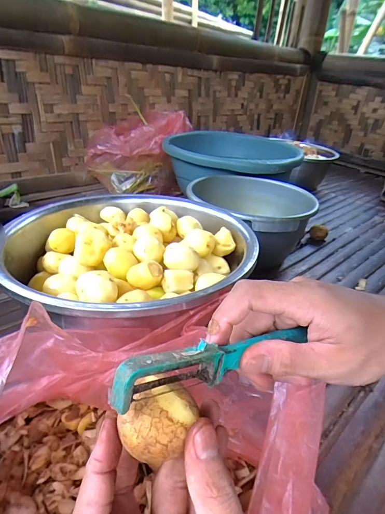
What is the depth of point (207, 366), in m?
0.178
